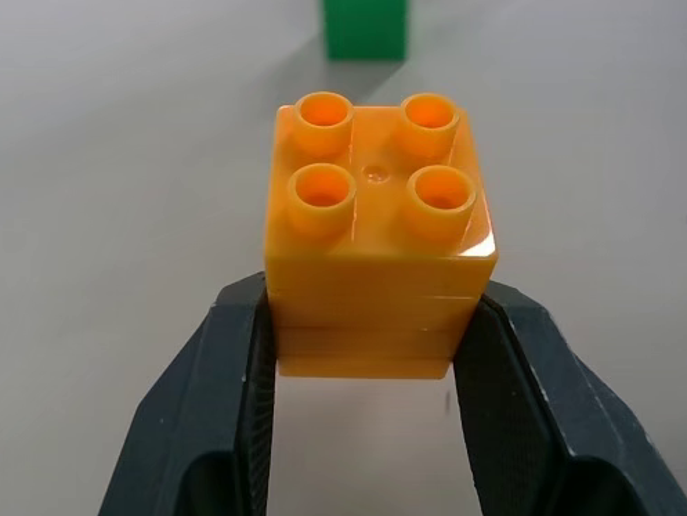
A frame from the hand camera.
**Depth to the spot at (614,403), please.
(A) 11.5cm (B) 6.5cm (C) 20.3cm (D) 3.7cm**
(B)

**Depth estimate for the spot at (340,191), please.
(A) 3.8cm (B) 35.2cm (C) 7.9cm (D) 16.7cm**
(C)

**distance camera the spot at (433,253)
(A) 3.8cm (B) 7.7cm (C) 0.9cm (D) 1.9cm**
(B)

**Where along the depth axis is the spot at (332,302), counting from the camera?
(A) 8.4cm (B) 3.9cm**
(A)

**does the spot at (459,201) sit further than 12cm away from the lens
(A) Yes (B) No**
(B)

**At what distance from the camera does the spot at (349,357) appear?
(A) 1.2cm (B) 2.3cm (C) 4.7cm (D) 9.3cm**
(D)

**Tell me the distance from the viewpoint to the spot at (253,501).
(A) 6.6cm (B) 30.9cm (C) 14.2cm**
(A)

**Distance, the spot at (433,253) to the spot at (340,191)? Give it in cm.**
1.6cm

